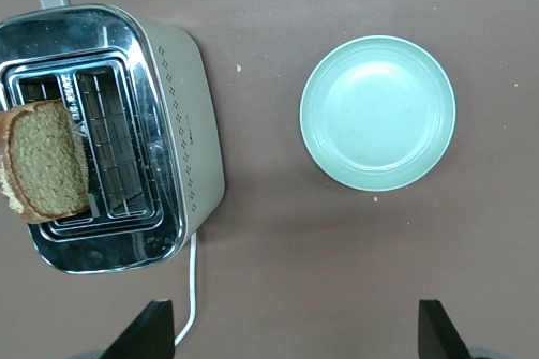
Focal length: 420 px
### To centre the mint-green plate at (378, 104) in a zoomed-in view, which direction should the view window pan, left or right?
right

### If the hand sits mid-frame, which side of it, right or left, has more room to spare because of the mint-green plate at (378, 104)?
left

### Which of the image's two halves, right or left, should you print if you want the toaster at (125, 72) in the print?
left

